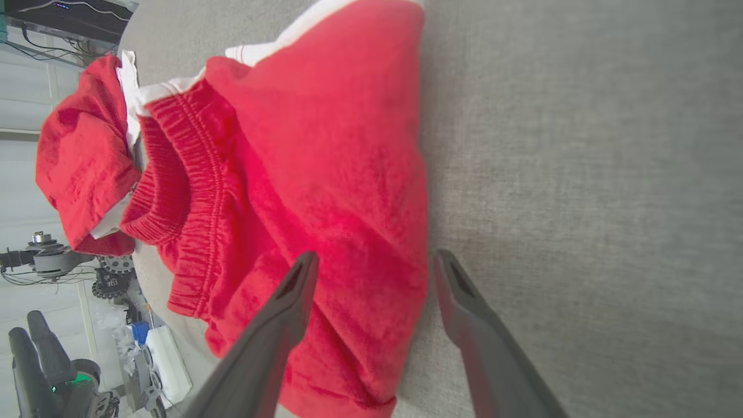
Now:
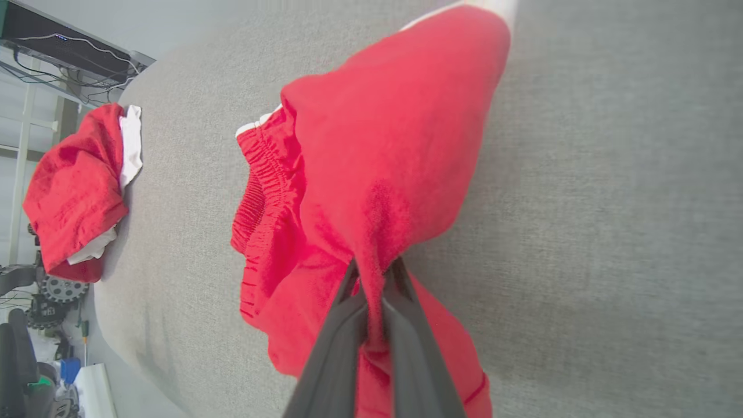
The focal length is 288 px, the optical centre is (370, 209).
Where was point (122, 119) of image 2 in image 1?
[119, 71]
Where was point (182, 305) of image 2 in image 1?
hidden
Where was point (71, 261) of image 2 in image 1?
[95, 235]
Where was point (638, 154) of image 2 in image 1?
out of view
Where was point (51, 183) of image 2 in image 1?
[57, 152]
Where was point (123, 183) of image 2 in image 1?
[130, 143]
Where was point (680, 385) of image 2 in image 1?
out of view
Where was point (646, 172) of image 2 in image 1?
out of view
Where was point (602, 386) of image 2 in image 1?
out of view
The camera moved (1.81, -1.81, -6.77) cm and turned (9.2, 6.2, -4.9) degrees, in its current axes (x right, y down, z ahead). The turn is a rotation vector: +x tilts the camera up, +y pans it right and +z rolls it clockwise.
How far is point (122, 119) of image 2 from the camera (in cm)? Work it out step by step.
Match in image 1: (119, 71)
Lens distortion: too large to triangulate
Estimated depth ≈ 43.1 cm
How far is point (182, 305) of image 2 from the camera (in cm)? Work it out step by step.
Match in image 1: hidden, so can't triangulate
Estimated depth ≈ 28.7 cm
